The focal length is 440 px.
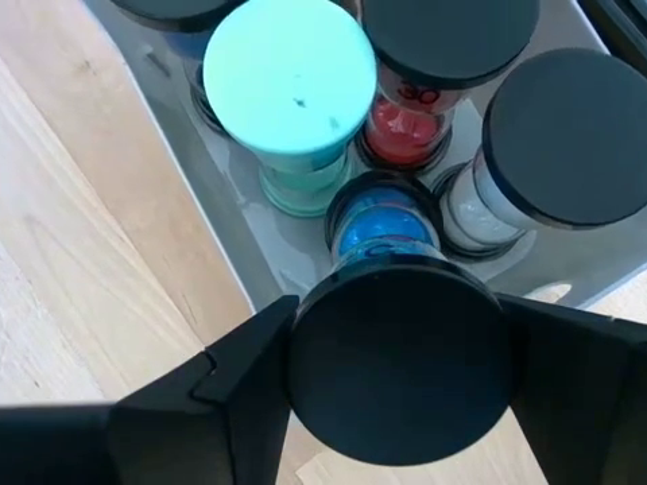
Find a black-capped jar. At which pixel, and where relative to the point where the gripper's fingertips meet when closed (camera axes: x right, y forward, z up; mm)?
[398, 361], offset (-4, -21, -5)

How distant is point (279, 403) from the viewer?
8.6 cm

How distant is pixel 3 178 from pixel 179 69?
0.10 m

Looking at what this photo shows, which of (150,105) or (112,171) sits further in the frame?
(112,171)

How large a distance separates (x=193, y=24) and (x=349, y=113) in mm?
50

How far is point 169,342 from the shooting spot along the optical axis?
205 mm

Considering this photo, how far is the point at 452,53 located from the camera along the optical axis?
11.0 centimetres

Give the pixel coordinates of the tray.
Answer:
(248, 275)

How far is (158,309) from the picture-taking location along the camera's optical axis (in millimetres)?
207

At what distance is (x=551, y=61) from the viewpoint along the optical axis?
0.350 feet

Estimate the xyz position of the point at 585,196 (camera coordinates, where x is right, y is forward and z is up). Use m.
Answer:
(0.064, 0.103, 0.011)

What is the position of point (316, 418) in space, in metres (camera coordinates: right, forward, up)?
(-0.001, 0.090, -0.036)

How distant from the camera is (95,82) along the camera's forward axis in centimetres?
22.1

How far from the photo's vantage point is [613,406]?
0.191ft

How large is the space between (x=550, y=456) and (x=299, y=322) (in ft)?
0.17

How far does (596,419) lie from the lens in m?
0.06

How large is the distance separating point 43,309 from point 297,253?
0.387 ft

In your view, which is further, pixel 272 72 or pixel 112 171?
pixel 112 171
